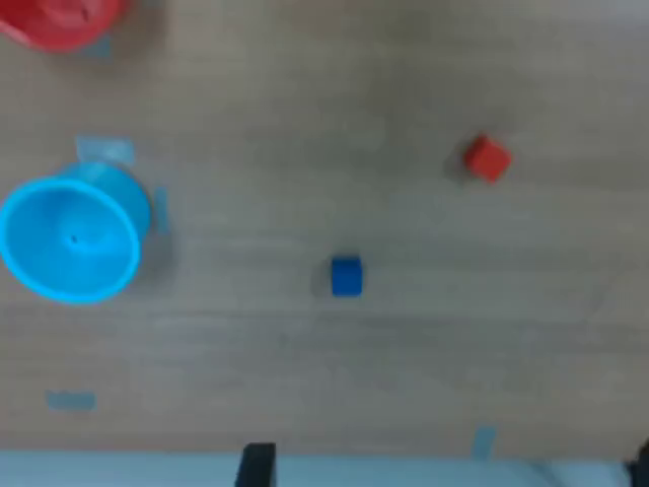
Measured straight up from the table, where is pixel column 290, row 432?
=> 0.000 m
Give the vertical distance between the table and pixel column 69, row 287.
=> 0.067 m
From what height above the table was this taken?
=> 0.485 m
